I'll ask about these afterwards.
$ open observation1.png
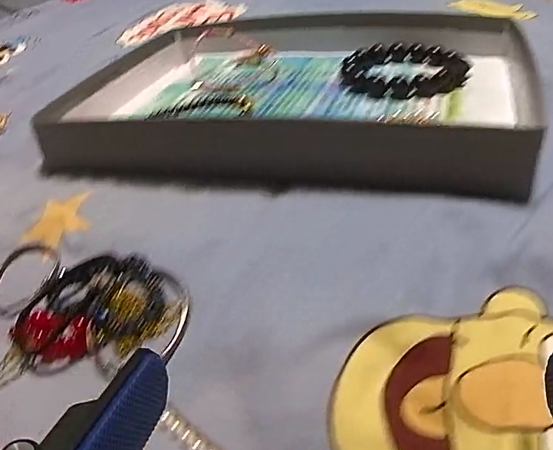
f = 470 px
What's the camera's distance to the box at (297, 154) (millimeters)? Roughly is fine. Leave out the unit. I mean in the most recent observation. 212
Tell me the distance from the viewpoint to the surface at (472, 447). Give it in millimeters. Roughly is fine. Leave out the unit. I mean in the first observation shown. 120
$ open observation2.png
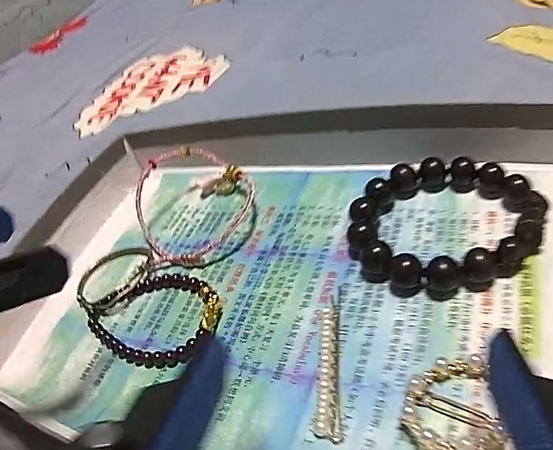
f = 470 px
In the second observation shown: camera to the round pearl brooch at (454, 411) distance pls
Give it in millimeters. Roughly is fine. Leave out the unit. 138
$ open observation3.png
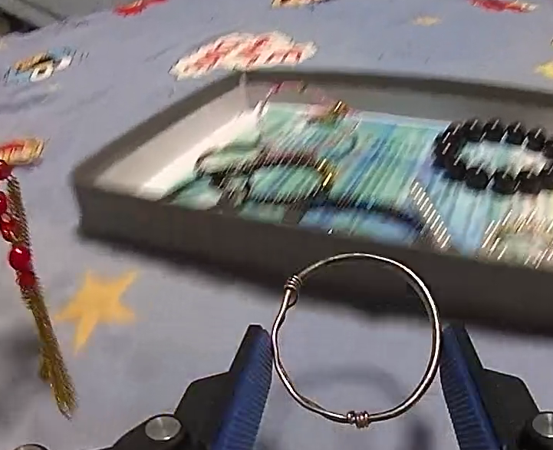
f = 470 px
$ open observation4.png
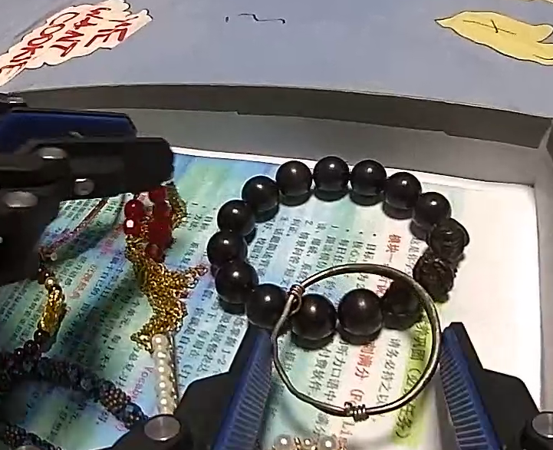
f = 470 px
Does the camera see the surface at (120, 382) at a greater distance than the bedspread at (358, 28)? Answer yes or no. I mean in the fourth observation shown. no
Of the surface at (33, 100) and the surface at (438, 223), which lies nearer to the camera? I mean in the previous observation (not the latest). surface at (438, 223)
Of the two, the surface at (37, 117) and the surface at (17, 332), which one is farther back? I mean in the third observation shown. surface at (37, 117)
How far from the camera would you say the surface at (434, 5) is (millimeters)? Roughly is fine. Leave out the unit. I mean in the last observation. 321
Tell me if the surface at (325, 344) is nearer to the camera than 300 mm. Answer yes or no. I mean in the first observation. yes
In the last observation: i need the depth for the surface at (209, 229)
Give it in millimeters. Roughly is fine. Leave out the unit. 185
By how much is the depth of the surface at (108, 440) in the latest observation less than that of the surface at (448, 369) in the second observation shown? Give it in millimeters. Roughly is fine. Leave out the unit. 23
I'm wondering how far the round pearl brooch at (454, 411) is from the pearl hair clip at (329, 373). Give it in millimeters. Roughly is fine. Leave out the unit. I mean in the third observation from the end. 47
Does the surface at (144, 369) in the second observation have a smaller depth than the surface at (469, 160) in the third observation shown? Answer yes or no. yes
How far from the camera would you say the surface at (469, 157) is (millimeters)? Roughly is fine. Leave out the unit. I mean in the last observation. 174
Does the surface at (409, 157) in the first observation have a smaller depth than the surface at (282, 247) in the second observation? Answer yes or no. yes
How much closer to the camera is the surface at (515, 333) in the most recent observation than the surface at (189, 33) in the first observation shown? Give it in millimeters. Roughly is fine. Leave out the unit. 273
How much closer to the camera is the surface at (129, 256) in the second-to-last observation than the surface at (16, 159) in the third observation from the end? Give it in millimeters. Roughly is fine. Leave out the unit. 183
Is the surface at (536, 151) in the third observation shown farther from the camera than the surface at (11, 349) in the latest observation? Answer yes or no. yes
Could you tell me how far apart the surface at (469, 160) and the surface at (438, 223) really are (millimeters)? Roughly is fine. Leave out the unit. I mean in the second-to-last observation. 74
